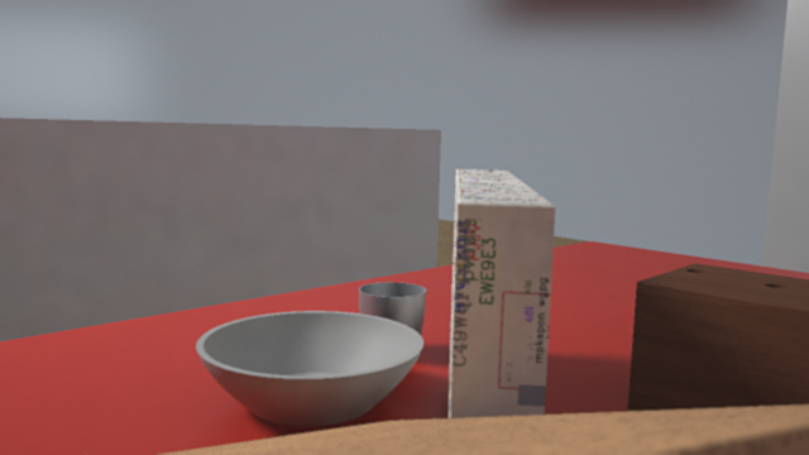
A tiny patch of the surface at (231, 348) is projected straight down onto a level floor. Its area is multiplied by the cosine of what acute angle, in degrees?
55 deg.
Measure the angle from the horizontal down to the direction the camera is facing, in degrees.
8 deg.
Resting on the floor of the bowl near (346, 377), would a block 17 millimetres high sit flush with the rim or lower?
Yes.
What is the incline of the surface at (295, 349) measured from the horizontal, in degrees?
50 deg.
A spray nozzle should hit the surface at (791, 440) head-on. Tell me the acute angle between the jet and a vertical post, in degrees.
67 deg.
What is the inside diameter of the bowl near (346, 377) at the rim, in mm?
118 millimetres.
